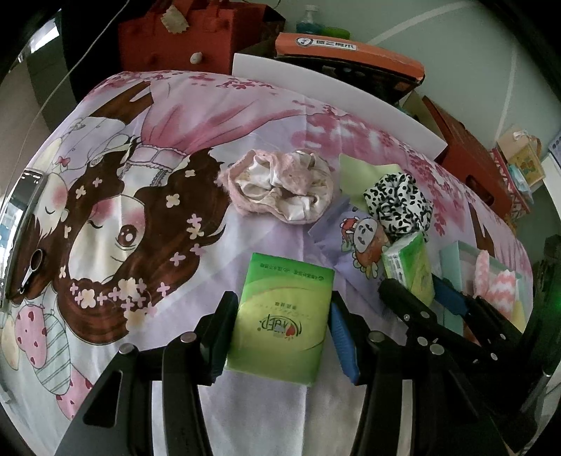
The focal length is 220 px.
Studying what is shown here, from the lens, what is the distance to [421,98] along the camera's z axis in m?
0.426

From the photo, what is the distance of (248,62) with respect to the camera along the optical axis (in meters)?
0.261

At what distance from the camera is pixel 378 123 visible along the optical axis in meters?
0.297

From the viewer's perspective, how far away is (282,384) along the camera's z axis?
0.392ft

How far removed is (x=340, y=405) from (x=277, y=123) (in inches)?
11.01

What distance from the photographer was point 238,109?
22.3cm

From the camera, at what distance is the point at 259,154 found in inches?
5.81

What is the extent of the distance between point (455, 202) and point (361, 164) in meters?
0.197

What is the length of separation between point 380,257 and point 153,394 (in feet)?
0.629

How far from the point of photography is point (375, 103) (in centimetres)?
27.0

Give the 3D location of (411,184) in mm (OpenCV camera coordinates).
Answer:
(118, -51, 163)

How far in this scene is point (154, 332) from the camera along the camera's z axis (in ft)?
0.382

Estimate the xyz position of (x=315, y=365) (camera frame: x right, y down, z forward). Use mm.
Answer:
(17, 60, 92)

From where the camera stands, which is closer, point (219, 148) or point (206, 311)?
point (206, 311)

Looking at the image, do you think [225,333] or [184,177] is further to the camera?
[184,177]

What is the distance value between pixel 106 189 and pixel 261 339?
18.2 cm

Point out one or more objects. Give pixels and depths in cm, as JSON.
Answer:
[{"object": "pink printed bedsheet", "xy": [146, 147], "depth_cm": 17.1}]

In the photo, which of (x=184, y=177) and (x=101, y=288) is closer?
(x=101, y=288)
